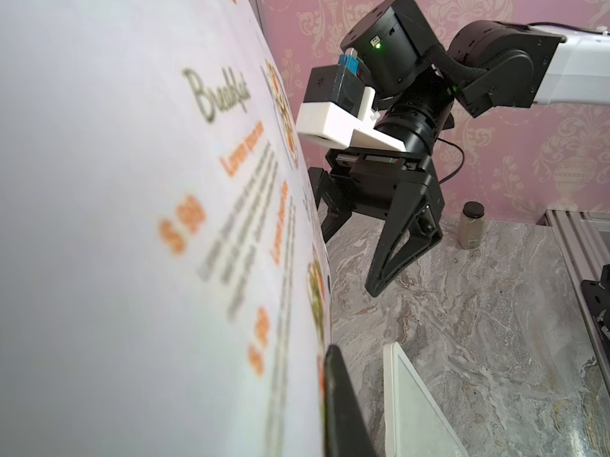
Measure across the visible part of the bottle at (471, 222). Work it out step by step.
Actual size ≈ 11.2 cm
Edges: (468, 248), (474, 201)
Apparent size = √((474 - 468)² + (248 - 201)²) = 47 px
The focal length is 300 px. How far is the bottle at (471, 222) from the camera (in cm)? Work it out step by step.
Distance from the camera = focal length · actual size / apparent size = 300 · 11.2 / 47 = 71.5 cm
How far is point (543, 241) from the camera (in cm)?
71.2
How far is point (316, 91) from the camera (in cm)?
19.8
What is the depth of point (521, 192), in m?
0.784
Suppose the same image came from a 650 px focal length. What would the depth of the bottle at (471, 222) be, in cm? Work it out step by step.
Distance from the camera = focal length · actual size / apparent size = 650 · 11.2 / 47 = 154.9 cm
